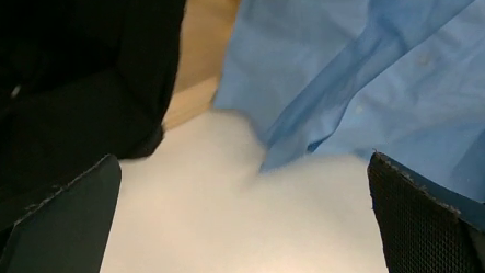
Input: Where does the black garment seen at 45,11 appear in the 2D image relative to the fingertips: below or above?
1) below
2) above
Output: 2) above
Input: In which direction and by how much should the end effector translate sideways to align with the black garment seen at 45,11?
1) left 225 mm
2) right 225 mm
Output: 1) left 225 mm
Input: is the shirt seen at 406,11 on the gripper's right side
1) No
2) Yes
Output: 2) Yes
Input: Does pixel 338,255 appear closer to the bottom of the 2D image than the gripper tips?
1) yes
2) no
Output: 1) yes
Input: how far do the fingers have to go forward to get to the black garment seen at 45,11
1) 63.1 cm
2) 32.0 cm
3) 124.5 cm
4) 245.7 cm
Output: 2) 32.0 cm
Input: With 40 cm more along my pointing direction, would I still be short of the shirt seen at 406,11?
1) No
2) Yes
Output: 1) No
